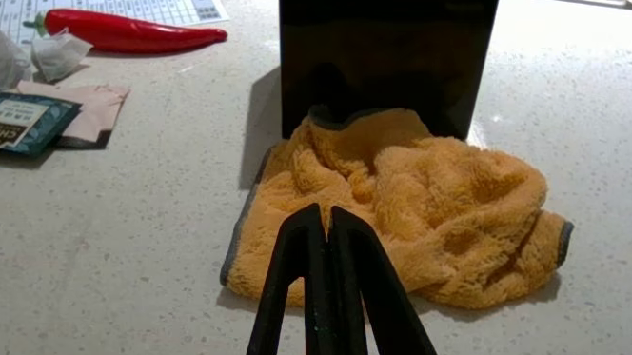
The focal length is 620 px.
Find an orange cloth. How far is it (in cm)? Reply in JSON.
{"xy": [413, 200], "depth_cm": 35.4}
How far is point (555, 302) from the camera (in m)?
0.324
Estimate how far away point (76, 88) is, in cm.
50.8
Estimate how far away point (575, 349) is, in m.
0.300
